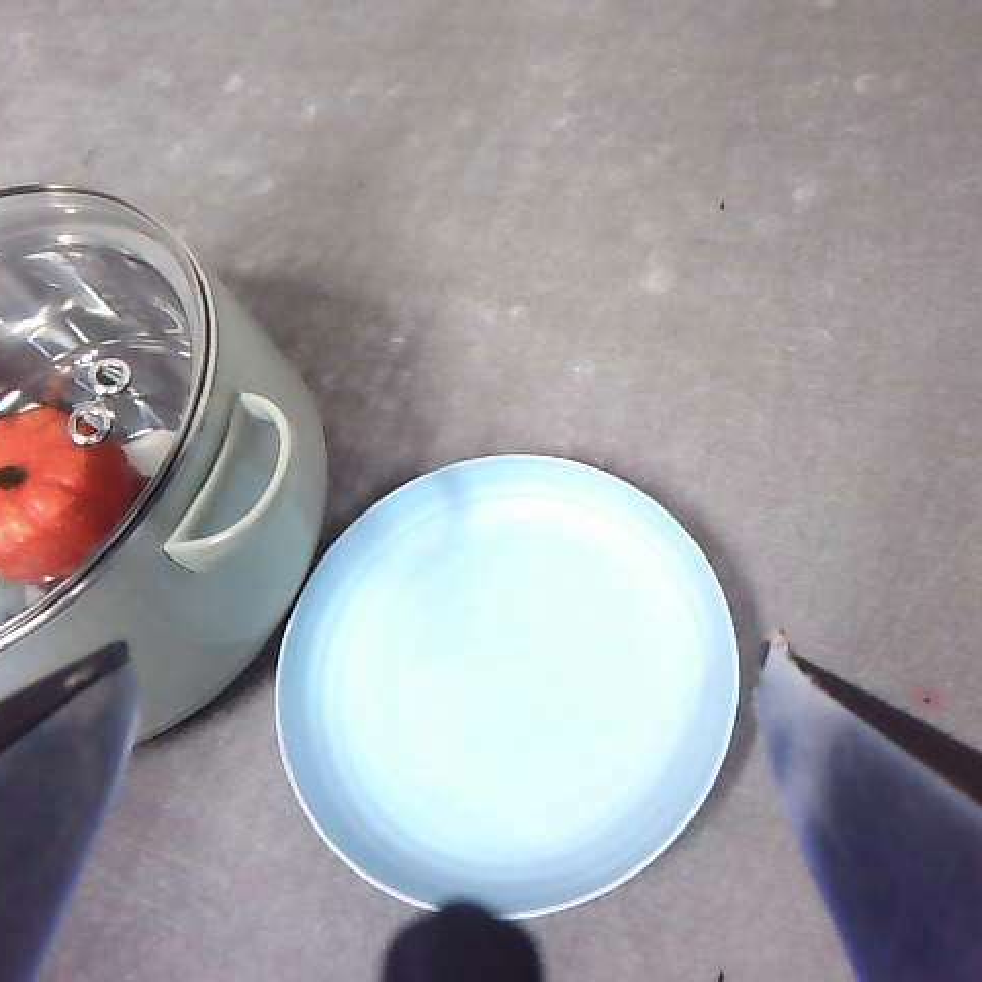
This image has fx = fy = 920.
[request] Pulling the pumpkin to centre it in the picture: is the trailing edge its left or right side?
[reply] left
[request] If air were blown at the pumpkin from the photo's middle outward, which way would the pumpkin be pushed, left or right?
[reply] left
